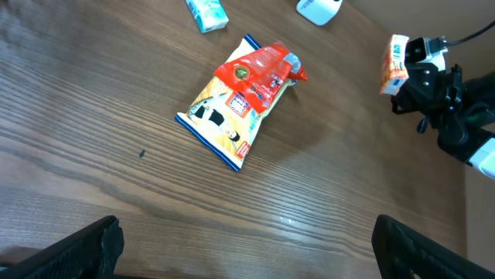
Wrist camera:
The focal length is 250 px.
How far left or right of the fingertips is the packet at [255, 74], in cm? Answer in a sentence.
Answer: Relative to the jaws, the side-to-side position of the packet at [255, 74] is 1.3 cm right.
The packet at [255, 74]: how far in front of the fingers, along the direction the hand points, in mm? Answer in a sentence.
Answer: Counting only the direction the gripper points, the packet at [255, 74] is ahead of the jaw tips by 369 mm.
